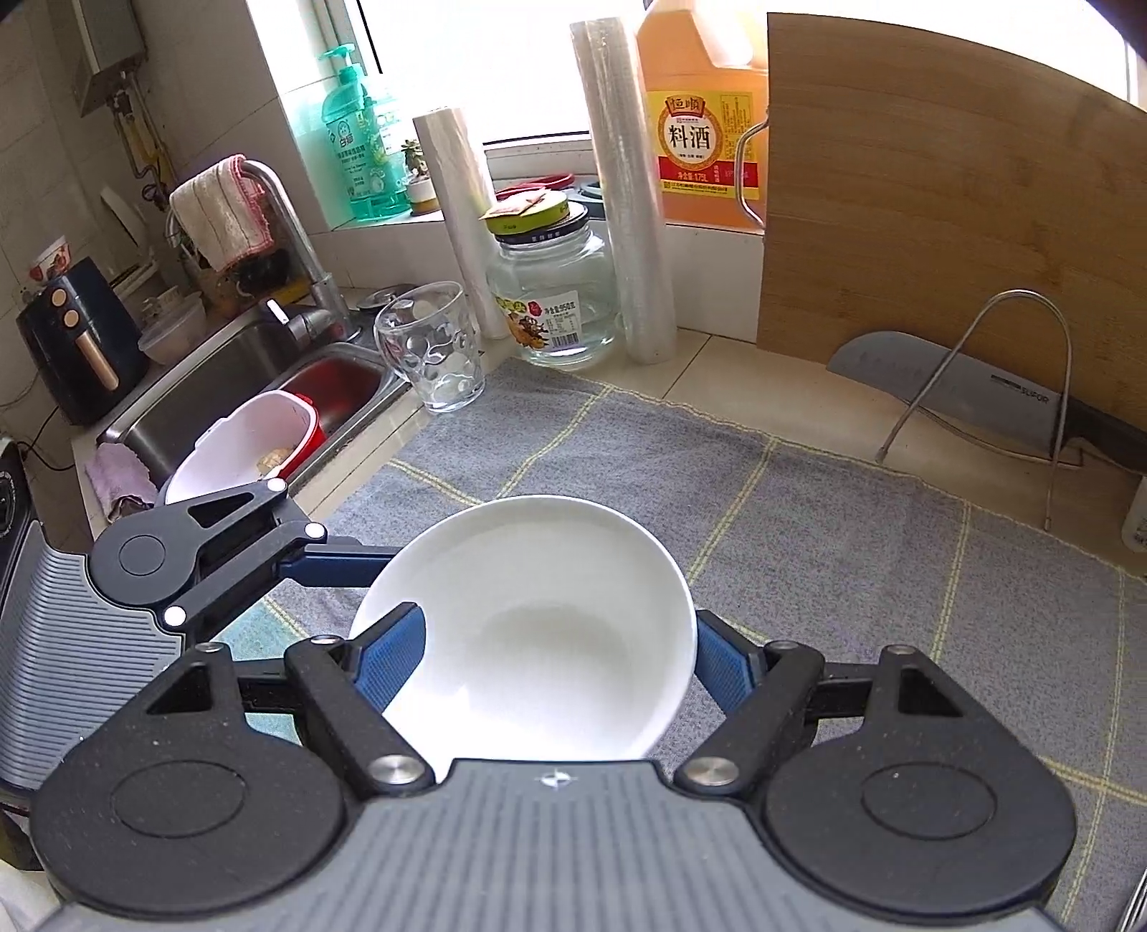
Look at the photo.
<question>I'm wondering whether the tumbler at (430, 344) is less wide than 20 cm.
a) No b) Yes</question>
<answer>b) Yes</answer>
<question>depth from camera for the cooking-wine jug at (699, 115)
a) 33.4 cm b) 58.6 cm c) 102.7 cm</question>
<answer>a) 33.4 cm</answer>
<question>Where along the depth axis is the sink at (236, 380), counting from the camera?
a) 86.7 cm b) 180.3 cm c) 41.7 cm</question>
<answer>a) 86.7 cm</answer>
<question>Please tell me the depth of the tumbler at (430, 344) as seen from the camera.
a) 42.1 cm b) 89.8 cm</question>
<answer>a) 42.1 cm</answer>
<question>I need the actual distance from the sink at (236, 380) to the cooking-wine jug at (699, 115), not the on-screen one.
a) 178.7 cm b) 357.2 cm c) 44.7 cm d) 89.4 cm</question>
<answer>d) 89.4 cm</answer>
